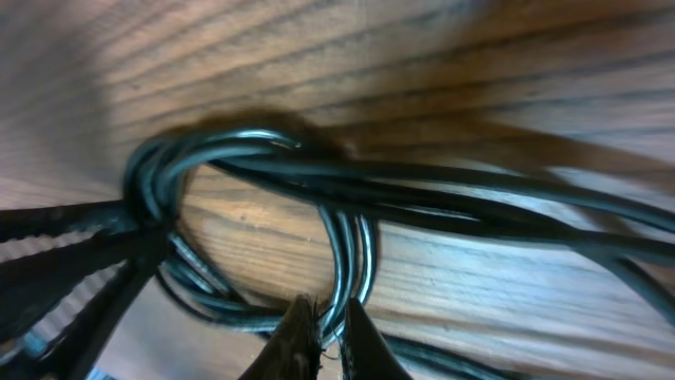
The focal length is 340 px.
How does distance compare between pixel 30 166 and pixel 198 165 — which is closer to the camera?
pixel 198 165

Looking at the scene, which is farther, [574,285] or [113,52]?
[113,52]

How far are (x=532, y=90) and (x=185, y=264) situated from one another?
169mm

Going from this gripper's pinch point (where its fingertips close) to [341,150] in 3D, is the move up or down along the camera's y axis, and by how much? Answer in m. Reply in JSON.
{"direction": "up", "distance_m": 0.046}

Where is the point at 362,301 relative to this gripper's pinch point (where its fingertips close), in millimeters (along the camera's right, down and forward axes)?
(11, 8, 34)

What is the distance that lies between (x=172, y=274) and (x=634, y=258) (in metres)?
0.187

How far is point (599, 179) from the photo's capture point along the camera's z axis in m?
0.075

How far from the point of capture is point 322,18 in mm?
80

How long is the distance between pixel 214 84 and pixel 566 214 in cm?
10.4

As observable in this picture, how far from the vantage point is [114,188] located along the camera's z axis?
0.175 m

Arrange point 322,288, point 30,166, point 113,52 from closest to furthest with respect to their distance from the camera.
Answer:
point 113,52, point 322,288, point 30,166

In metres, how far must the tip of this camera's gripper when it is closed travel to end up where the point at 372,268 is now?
0.028

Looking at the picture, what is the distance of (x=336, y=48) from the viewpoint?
82 millimetres

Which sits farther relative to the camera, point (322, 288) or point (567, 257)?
point (322, 288)

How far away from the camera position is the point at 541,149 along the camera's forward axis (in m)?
0.076

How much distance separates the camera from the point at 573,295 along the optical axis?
9.5 centimetres

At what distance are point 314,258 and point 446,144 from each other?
0.073 m

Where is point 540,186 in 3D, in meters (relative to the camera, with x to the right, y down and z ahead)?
(0.048, -0.001, 0.079)

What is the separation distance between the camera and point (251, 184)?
0.118 metres

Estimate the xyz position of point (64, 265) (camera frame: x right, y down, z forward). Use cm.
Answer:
(-8.9, 2.5, 11.2)

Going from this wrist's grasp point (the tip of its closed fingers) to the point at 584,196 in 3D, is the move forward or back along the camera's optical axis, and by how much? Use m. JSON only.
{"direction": "back", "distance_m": 0.019}

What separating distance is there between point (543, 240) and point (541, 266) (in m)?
0.016

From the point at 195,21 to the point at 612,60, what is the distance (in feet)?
0.323

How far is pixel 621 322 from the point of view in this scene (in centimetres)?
9.3

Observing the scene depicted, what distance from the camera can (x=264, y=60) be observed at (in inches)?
3.67

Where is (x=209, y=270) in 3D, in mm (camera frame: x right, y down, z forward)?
(-65, 42, 176)

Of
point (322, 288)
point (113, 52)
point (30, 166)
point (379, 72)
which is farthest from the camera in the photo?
point (30, 166)
